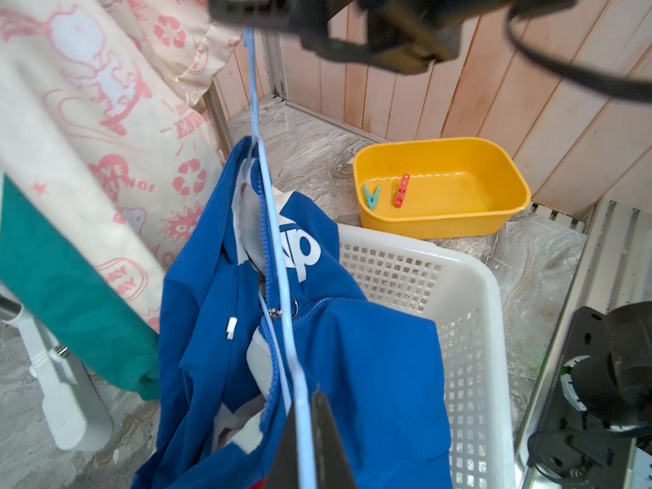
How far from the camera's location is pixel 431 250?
0.305m

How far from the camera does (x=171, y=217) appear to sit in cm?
21.0

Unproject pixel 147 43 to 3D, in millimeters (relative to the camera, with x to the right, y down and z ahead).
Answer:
(-180, -189, 268)

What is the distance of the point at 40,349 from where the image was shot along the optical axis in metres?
0.314

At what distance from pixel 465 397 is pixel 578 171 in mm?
430

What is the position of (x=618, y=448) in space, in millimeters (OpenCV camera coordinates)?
(292, 191, 288)

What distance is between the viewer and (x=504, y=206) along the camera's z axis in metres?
0.430

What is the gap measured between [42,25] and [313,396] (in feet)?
0.570

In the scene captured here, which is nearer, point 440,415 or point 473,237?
point 440,415

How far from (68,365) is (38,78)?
34.8 cm

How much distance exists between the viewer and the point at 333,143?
1.899ft

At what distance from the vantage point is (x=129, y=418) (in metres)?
0.310

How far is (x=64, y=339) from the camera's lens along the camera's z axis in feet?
0.669

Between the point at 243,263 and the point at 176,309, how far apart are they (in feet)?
0.190

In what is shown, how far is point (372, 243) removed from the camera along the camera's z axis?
312 millimetres

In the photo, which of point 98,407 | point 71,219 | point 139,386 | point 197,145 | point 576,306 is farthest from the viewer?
point 576,306

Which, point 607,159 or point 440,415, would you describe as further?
point 607,159

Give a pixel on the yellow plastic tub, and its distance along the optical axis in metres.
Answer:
(434, 222), 0.395 metres

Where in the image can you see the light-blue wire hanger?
(275, 237)
